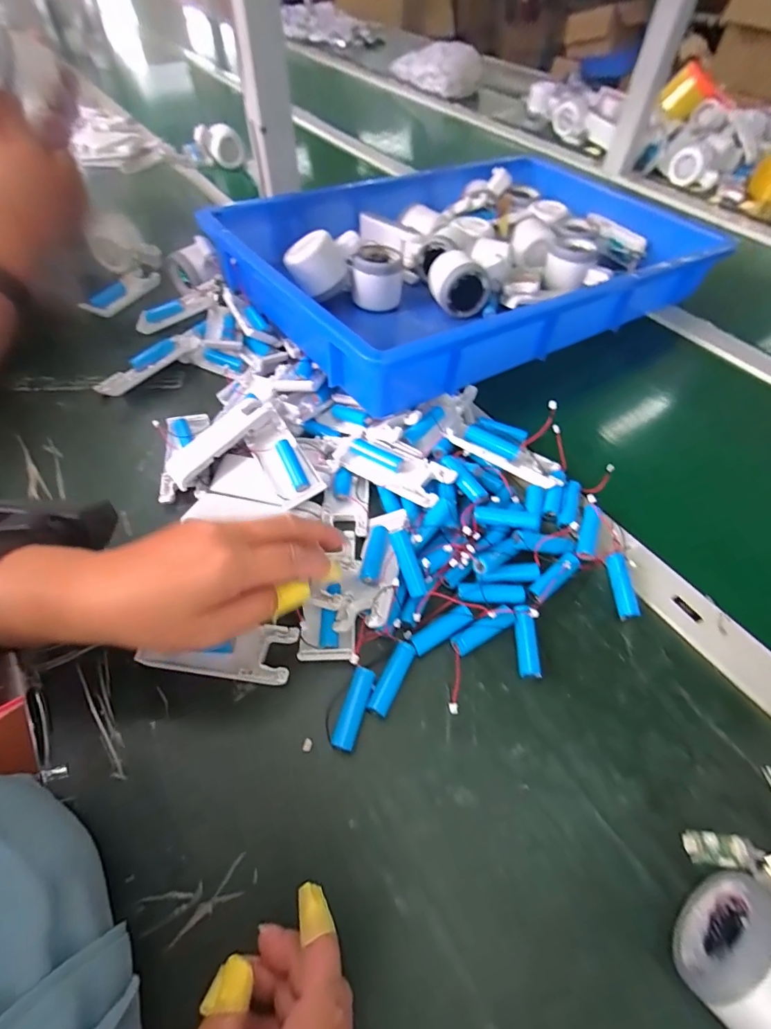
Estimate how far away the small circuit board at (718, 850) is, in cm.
25.7
